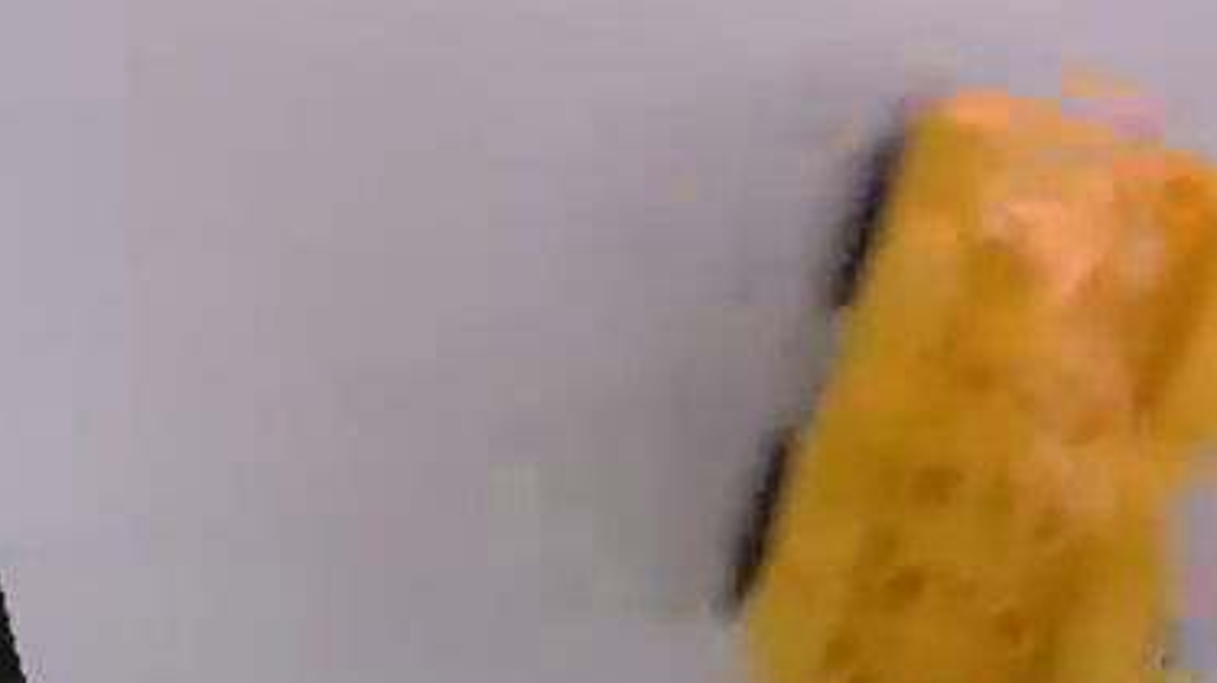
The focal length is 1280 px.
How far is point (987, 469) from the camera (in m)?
0.18
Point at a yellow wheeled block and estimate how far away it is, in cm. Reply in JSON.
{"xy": [1072, 313], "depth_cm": 17.8}
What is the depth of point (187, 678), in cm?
21.8
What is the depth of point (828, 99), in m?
0.20
